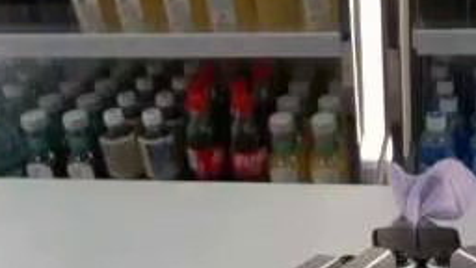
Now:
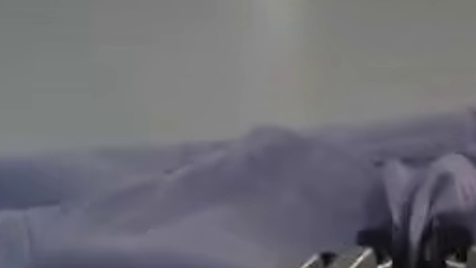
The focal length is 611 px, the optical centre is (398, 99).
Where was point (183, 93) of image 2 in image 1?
out of view
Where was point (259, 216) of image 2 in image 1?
out of view
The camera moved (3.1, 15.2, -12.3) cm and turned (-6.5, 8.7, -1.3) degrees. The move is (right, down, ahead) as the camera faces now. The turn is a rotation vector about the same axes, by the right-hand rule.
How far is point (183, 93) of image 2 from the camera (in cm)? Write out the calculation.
Match in image 1: out of view, so can't triangulate
Depth ≈ 32.1 cm
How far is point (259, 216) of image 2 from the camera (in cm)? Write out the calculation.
Match in image 1: out of view, so can't triangulate
Depth ≈ 25.8 cm
